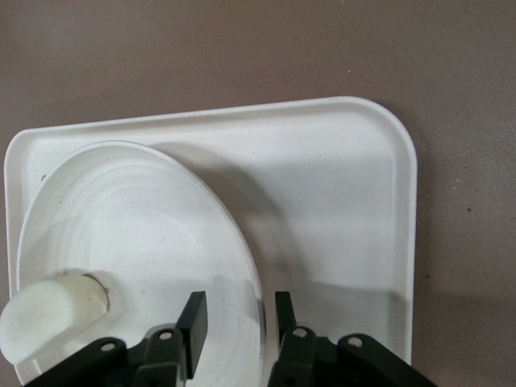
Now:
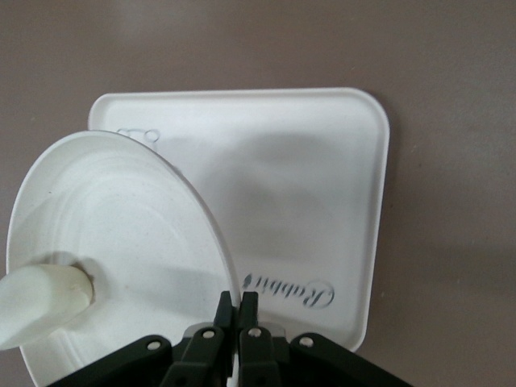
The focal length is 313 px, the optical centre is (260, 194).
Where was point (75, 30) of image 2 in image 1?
out of view
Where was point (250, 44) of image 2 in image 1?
[204, 53]
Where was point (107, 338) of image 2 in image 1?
out of view
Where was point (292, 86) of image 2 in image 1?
[263, 104]
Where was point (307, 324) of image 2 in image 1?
out of view
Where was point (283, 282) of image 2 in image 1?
out of view
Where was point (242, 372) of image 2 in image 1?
on the gripper
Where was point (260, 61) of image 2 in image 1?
[219, 74]
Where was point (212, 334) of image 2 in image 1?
on the gripper
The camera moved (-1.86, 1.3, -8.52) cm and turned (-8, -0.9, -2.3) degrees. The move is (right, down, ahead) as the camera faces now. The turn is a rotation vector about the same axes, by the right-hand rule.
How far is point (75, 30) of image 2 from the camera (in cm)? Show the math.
Same point in image 1: out of view, so can't triangulate
Depth by eye ~ 34.4 cm
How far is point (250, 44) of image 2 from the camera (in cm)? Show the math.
Same point in image 1: (204, 53)
Lens distortion: small
Without the rotation = (204, 53) rotated by (8, 0.9, 2.3) degrees = (212, -5)
Disparity in y = -5 - 44 = -49 px
Pixels from centre = -5 - 194 = -199 px
Depth = (focal length * move down - pixels from centre * move ahead) / disparity = (313 * 1.3 - (-199) * (-8.52)) / (-49) = (406.9 - 1695.48) / (-49) = -1288.58 / (-49) = 26.3 cm
